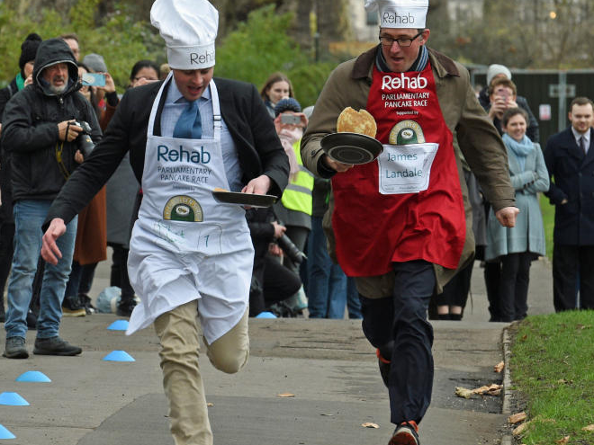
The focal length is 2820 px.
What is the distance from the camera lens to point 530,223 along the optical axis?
2553 cm

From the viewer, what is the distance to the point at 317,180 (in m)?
23.5

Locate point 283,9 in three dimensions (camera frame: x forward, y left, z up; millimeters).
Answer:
(79534, 368, 6006)

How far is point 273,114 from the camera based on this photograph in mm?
26459

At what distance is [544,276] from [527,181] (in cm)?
1187

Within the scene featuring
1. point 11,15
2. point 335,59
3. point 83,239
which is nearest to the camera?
point 83,239

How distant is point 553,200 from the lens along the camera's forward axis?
85.9ft

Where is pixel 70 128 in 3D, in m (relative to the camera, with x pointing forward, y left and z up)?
(19.81, 1.59, 0.66)

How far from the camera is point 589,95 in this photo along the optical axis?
75653 millimetres

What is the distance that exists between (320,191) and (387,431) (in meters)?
8.49

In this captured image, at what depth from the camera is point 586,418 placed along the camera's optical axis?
1436 cm

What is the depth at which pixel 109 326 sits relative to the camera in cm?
2329

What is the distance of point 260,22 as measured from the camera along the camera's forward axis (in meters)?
57.8

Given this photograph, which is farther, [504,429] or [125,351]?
[125,351]

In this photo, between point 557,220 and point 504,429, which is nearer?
point 504,429

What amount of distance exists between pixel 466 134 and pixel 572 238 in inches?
479

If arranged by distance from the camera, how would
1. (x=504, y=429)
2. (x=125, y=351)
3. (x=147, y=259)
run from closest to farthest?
(x=147, y=259) < (x=504, y=429) < (x=125, y=351)

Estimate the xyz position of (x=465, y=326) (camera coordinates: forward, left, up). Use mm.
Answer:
(23122, -1382, -855)

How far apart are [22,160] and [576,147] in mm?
7539

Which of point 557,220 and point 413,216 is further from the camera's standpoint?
point 557,220

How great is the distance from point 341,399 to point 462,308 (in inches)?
368

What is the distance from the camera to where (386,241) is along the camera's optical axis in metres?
13.3

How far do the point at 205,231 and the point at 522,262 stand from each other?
1383 cm
